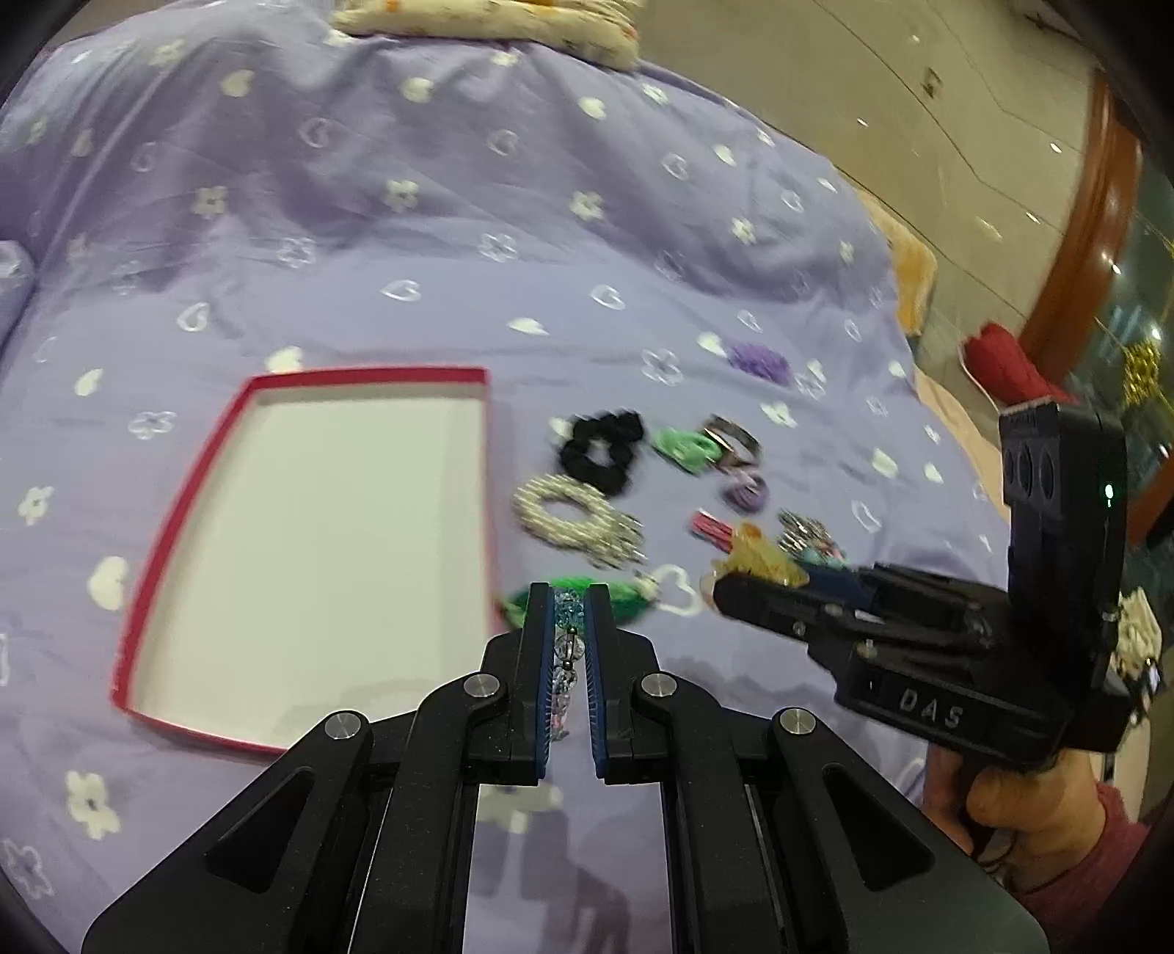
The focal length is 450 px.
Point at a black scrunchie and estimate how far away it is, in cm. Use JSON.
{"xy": [621, 428], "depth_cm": 33.2}
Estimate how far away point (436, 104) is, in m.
0.399
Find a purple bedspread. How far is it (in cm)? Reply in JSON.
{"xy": [234, 190], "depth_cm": 32.9}
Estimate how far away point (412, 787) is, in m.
0.052
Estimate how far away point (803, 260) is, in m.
0.613
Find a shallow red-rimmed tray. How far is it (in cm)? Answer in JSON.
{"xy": [315, 574], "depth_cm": 23.3}
